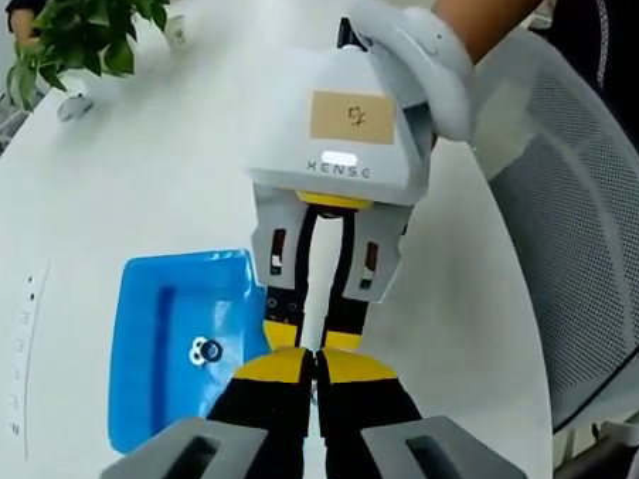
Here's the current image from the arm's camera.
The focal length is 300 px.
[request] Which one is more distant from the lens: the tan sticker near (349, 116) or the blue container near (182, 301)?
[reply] the blue container
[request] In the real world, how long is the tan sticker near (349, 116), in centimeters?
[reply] roughly 2.5 cm
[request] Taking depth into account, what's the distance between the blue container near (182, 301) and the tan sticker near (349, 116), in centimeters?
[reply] roughly 24.0 cm
